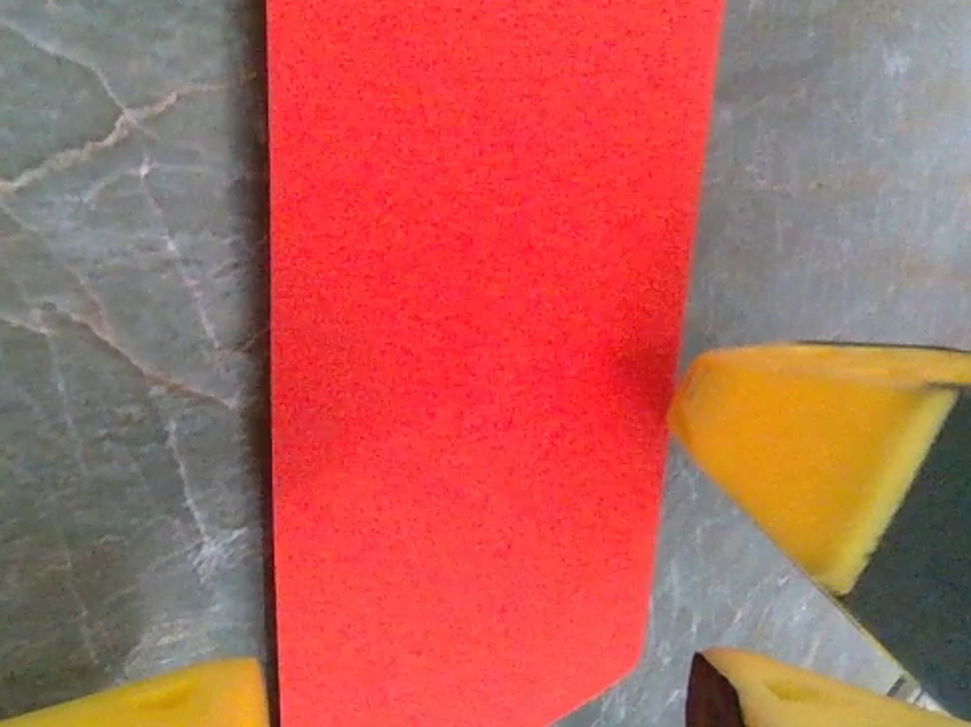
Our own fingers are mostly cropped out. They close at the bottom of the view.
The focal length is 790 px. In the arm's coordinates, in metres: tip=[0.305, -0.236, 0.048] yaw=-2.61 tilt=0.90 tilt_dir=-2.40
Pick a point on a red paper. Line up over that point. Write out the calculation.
Red paper: at (493, 87)
Where the gripper would land: (295, 600)
Offset right in the image ≈ 0.042 m
Offset up in the image ≈ 0.072 m
Image right, in the arm's axes = (cos(yaw), sin(yaw)) = (cos(-2.61), sin(-2.61)) = (-0.862, -0.507)
Image up, in the arm's axes = (-sin(yaw), cos(yaw)) = (0.507, -0.862)
Move = offset right * image right + offset up * image up = 0.042 * (-0.862, -0.507) + 0.072 * (0.507, -0.862) = (0.000, -0.083) m
New position = tip + move = (0.305, -0.236) + (0.000, -0.083) = (0.305, -0.319) m
Length of the move = sqrt(0.000^2 + (-0.083)^2) = 0.083 m
Already lined up (within 0.02 m)? 0.083 >= 0.02, so no
